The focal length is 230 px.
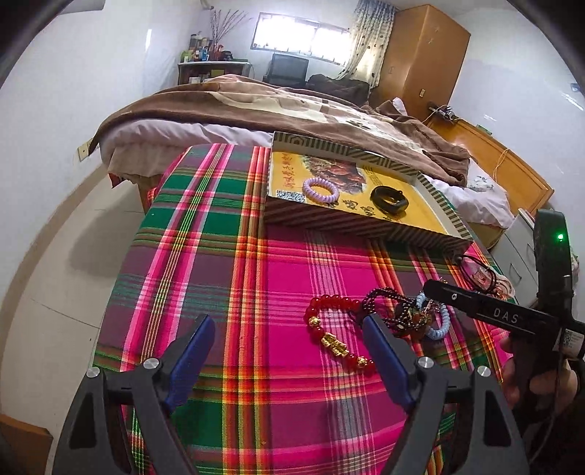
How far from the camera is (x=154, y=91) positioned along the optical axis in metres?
1.315

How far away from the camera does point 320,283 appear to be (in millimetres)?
203

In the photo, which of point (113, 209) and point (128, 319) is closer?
point (128, 319)

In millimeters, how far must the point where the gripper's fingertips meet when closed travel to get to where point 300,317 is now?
47

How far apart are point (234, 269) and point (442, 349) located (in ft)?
0.723

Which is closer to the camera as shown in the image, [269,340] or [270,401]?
[270,401]

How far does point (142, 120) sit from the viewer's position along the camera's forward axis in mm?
452

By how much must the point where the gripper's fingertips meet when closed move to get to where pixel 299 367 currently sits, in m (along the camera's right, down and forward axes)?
(0.008, 0.045, 0.016)

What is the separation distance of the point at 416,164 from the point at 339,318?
892 millimetres

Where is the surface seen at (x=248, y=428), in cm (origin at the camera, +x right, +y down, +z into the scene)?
(-2.6, 10.9, 11.0)

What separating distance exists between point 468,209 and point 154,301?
105.0cm

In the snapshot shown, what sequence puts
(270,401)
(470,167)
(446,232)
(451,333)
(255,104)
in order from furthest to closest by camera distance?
(470,167) > (255,104) > (446,232) > (451,333) > (270,401)

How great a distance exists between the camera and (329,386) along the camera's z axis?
14.0cm

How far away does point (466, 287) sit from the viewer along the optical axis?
244 mm

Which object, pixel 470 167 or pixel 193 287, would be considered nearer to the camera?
pixel 193 287

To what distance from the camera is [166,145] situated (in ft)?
1.648

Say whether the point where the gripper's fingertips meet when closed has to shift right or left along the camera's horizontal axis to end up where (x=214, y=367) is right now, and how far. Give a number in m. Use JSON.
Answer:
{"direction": "left", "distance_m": 0.051}

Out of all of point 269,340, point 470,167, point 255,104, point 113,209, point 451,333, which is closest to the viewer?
point 269,340

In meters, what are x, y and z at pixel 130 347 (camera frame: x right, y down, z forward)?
(-0.116, 0.067, 0.123)

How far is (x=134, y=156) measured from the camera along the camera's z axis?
495mm

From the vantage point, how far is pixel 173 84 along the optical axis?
1.569 meters

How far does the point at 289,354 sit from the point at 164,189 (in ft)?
0.807

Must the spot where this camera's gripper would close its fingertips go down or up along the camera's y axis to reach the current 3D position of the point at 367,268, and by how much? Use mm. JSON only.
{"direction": "up", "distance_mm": 21}

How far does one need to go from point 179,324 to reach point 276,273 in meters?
0.094

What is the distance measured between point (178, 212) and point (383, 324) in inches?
8.92

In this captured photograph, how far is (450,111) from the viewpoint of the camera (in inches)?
52.61

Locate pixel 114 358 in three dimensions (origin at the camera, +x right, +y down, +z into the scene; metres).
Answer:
(-0.126, 0.075, 0.113)
